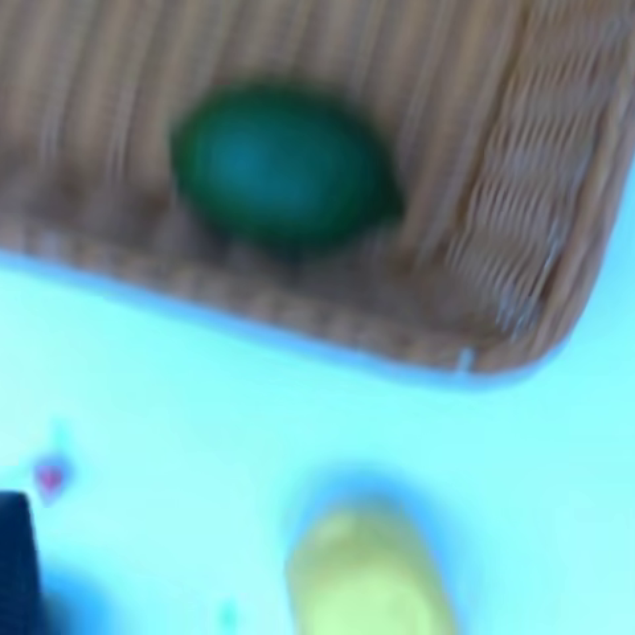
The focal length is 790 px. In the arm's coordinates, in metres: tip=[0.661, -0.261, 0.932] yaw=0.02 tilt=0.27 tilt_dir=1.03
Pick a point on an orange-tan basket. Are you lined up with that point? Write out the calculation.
Orange-tan basket: pixel (37, 106)
Going straight down, the gripper lands at: (252, 315)
Error right in the image ≈ -0.077 m
Error up in the image ≈ 0.081 m
Image right, in the arm's axes = (cos(yaw), sin(yaw)) = (cos(0.02), sin(0.02)) = (1.000, 0.020)
Image up, in the arm's axes = (-sin(yaw), cos(yaw)) = (-0.020, 1.000)
Move = error right * image right + error up * image up = -0.077 * (1.000, 0.020) + 0.081 * (-0.020, 1.000) = (-0.079, 0.079) m
New position = tip + move = (0.661, -0.261) + (-0.079, 0.079) = (0.582, -0.182) m
Distance to move = sqrt((-0.079)^2 + 0.079^2) = 0.112 m
Lined up (within 0.02 m)? 0.112 >= 0.02, so no
